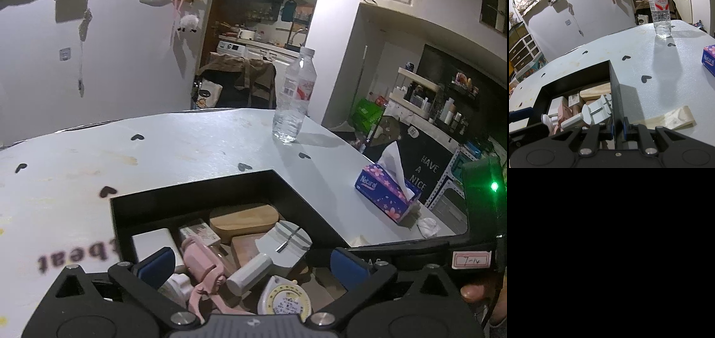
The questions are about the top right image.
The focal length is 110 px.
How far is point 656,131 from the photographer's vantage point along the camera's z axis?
8.0 cm

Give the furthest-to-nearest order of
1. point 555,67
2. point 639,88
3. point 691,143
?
point 555,67 → point 639,88 → point 691,143

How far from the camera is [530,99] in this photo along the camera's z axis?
383 mm

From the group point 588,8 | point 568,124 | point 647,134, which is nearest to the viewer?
point 647,134

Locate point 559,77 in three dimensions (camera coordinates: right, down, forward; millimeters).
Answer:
(-208, -29, 404)

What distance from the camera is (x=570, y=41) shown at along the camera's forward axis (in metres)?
1.108

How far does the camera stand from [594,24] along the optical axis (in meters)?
1.017

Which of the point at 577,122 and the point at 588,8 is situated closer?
the point at 577,122

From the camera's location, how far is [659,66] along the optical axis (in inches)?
10.20

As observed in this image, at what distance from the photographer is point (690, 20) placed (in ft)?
4.166

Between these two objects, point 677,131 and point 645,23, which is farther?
point 645,23

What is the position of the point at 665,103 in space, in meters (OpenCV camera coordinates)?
(0.098, 0.035, 0.184)

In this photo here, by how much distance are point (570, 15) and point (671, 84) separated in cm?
112.9

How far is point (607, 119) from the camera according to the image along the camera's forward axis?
0.168 m

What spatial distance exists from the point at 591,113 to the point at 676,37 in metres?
0.376

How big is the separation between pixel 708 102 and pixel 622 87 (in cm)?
18.9

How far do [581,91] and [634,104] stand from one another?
119 mm

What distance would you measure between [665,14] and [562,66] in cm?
46.0

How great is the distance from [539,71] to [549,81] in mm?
244

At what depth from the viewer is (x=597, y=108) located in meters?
0.188

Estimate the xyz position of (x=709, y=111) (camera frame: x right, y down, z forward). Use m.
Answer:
(0.173, 0.045, 0.136)

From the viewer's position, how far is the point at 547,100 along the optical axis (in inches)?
10.22

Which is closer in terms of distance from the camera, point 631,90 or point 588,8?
point 631,90
